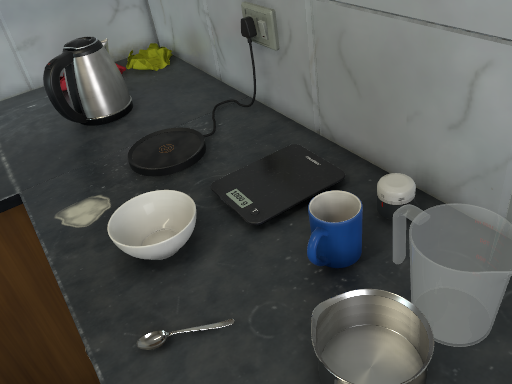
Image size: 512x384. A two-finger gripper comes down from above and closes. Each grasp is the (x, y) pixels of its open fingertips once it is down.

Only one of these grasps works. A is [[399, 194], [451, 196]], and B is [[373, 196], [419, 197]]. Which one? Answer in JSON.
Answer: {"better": "B", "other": "finger_hits_object"}

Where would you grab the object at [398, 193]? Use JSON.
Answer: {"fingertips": [[370, 196], [421, 197]]}

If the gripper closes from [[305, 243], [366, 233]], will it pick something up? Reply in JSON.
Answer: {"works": true}

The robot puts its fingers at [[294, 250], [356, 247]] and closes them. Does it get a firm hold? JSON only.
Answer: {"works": false, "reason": "off_balance"}

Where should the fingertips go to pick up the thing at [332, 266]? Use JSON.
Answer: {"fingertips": [[305, 228], [366, 227]]}

